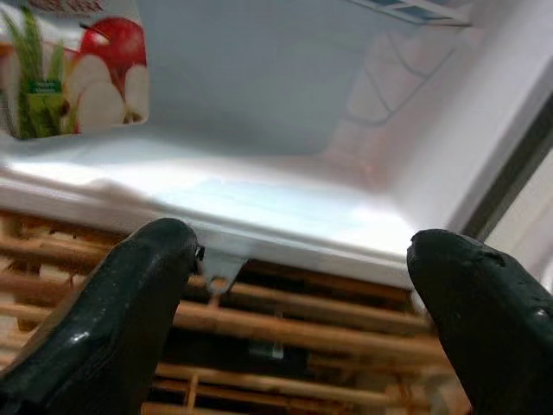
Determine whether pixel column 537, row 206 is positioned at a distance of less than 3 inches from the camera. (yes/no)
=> no
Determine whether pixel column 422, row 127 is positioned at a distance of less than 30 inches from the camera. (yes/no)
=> yes
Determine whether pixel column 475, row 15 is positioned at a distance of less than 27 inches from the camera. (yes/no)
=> yes
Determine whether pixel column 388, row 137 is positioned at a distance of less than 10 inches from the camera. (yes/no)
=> no
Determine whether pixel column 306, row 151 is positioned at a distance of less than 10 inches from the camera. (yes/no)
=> no
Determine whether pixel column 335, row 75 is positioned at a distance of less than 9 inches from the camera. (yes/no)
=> no
